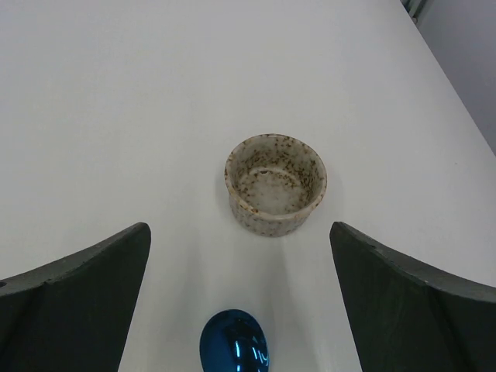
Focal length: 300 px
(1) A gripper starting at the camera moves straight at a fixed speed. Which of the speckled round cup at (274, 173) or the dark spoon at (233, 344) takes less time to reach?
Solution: the dark spoon
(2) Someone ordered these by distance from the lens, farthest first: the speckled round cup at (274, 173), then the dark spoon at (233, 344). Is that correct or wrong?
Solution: correct
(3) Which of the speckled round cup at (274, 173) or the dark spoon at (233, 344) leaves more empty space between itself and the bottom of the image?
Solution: the speckled round cup
